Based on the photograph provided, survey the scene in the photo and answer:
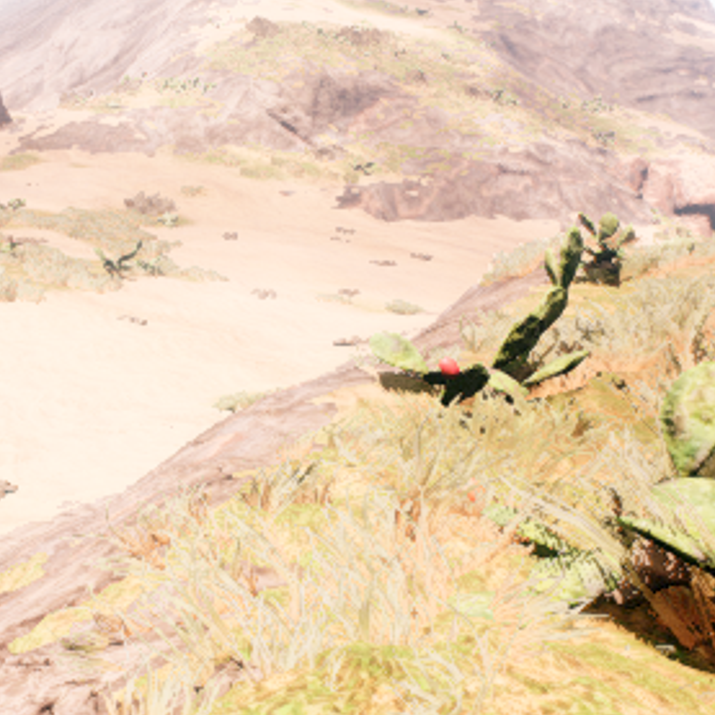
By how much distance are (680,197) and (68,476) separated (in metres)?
34.5

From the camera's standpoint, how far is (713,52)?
58.7m

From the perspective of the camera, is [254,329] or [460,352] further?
[254,329]

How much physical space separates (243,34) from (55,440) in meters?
32.4

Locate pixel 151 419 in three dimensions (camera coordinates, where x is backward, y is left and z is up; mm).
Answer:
(-8198, 2136, -639)

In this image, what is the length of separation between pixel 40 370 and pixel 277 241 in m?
12.4

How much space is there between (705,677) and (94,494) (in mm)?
5325

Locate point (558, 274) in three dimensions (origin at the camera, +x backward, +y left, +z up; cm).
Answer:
(-292, -62, 26)

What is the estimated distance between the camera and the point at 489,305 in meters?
6.16

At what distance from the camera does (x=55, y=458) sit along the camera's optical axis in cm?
682

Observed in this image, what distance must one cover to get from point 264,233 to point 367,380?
19.5 meters

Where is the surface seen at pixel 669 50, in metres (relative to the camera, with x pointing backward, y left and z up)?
(-57.52, -18.40, 18.68)

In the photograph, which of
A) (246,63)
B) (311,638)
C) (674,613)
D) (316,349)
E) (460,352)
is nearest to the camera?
(311,638)

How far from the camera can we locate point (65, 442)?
7374mm

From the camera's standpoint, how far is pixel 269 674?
3.49 ft

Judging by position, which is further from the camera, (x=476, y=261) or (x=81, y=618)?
(x=476, y=261)

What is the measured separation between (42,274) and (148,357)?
153 inches

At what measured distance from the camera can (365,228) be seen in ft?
83.6

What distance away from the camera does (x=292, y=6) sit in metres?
42.7

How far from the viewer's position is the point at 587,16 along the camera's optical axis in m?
57.1

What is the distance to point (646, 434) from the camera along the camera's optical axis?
8.82 ft

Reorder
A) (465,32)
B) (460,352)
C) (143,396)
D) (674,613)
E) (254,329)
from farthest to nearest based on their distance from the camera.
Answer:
(465,32), (254,329), (143,396), (460,352), (674,613)

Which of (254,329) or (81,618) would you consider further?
(254,329)
